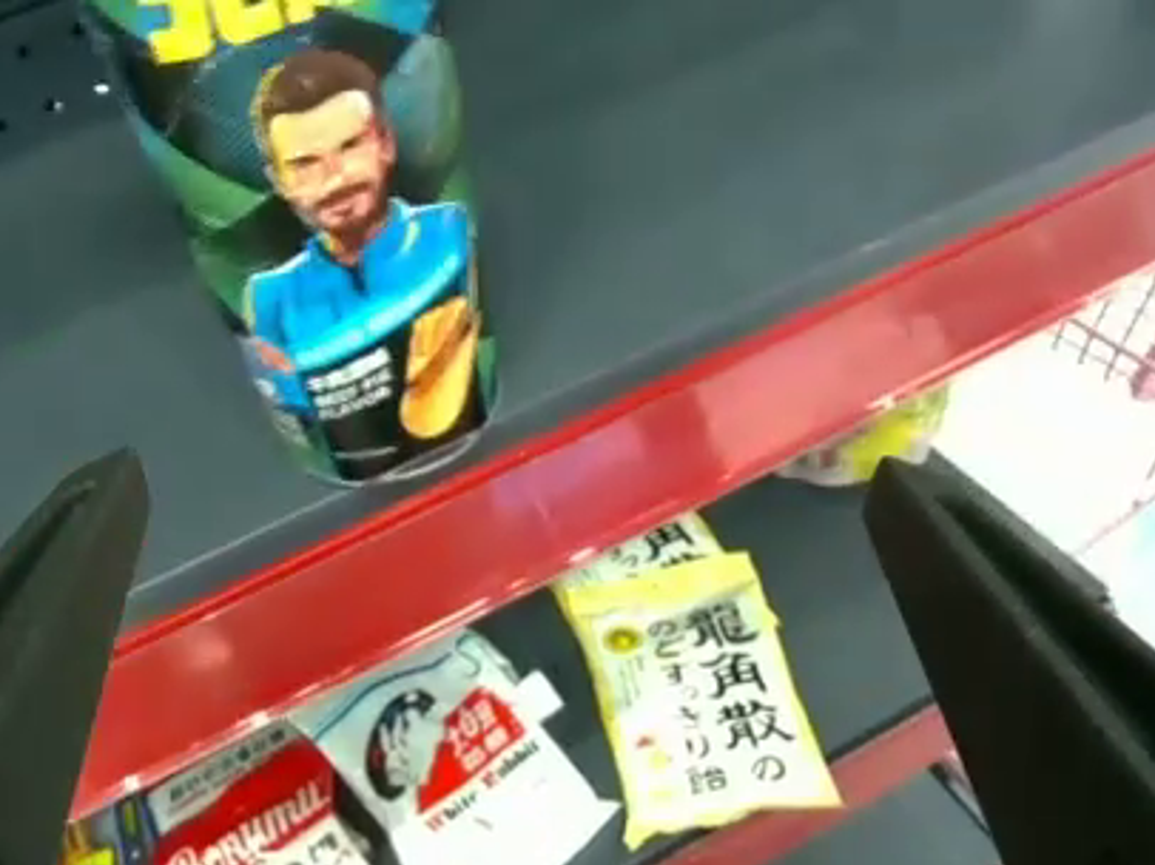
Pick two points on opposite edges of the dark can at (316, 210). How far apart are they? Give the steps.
True size ≈ 6.4 cm
Edge pixels: (194, 262), (461, 149)
Size in the image = √((461 − 194)² + (262 − 149)²) = 290 px
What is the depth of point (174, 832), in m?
0.600
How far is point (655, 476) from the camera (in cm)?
26.5
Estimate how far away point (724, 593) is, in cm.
65.9
